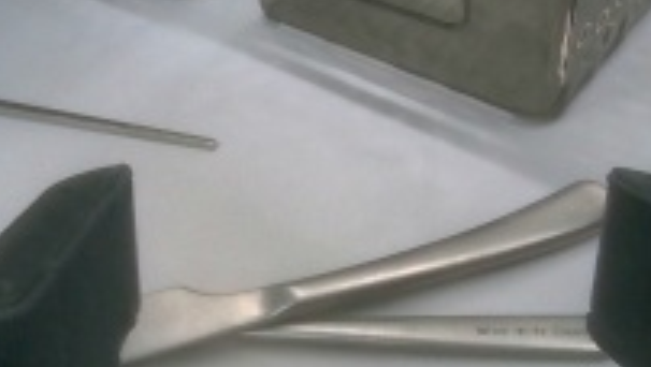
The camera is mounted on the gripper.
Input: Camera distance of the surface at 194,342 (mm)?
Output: About 209 millimetres
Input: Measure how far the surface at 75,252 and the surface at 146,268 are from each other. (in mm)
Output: About 168 millimetres
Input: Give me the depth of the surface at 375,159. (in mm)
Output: About 259 millimetres
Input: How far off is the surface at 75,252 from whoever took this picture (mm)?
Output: About 75 millimetres
